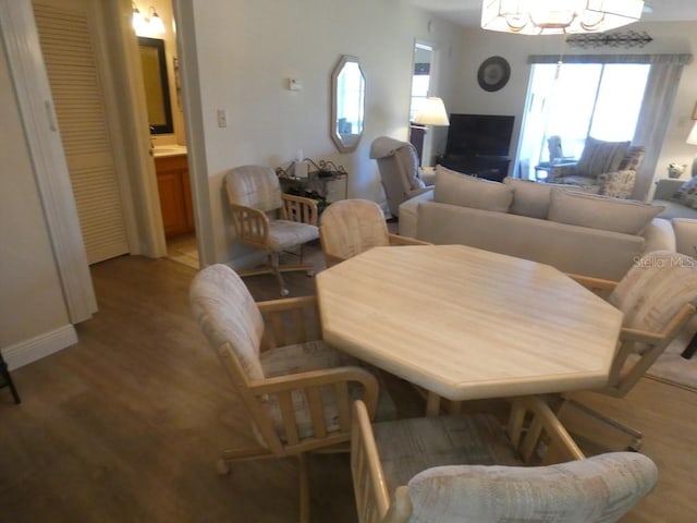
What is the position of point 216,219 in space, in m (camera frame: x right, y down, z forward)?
(-1.02, -0.32, 3.14)

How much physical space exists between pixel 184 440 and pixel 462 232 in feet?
6.73

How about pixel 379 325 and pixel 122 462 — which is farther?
pixel 122 462

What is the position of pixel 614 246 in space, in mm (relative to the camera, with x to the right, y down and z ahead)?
(1528, -84, 2328)

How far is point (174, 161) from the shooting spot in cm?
371

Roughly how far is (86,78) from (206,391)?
101 inches

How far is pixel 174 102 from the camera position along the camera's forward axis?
13.4 ft

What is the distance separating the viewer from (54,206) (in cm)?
220

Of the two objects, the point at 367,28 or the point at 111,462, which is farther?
the point at 367,28

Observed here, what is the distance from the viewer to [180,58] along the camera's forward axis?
9.00ft

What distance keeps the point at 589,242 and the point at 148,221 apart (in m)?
3.28

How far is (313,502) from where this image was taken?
1513mm

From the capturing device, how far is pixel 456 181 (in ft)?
9.18

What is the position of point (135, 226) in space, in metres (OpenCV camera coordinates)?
(-1.85, -0.31, 3.53)

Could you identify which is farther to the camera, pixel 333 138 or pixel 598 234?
pixel 333 138

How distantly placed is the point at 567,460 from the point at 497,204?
77.3 inches

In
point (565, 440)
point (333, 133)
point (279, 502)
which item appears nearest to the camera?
point (565, 440)

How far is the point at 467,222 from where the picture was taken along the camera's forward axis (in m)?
2.74

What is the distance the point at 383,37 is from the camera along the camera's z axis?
4410 millimetres

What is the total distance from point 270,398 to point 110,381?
3.95ft

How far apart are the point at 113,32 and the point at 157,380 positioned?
2546mm

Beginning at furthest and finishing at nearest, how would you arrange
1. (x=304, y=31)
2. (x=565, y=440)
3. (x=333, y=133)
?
(x=333, y=133) > (x=304, y=31) > (x=565, y=440)

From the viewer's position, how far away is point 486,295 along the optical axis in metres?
1.57
